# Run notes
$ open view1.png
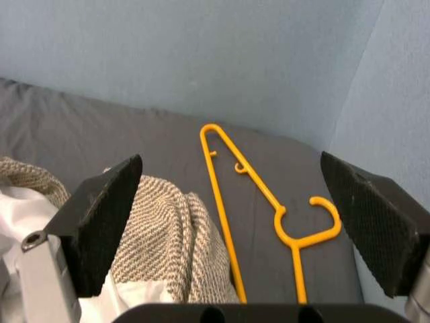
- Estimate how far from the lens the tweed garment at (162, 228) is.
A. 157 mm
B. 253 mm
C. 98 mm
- B. 253 mm
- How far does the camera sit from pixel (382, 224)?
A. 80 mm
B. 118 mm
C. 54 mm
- A. 80 mm
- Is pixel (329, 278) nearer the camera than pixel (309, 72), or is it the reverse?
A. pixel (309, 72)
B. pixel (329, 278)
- B. pixel (329, 278)
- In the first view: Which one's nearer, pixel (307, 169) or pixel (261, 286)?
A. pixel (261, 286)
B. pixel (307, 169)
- A. pixel (261, 286)
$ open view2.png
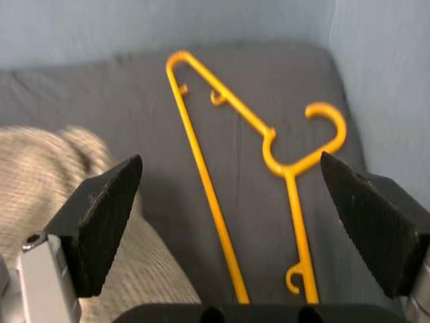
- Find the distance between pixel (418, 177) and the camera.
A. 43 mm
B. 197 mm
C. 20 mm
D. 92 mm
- B. 197 mm
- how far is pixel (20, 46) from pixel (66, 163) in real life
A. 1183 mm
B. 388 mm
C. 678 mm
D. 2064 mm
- B. 388 mm
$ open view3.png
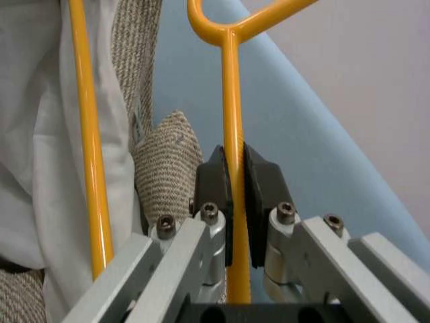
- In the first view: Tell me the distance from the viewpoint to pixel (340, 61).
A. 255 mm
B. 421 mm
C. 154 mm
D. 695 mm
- B. 421 mm
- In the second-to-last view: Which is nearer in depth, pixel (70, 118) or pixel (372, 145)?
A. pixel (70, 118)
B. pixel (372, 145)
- B. pixel (372, 145)
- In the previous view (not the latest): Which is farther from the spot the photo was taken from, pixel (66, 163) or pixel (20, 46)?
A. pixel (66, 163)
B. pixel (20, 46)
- B. pixel (20, 46)
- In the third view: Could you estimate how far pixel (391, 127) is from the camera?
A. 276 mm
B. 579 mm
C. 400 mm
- B. 579 mm
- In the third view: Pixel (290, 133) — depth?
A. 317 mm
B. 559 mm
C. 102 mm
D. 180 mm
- B. 559 mm
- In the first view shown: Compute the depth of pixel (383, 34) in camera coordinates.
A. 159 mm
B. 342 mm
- B. 342 mm
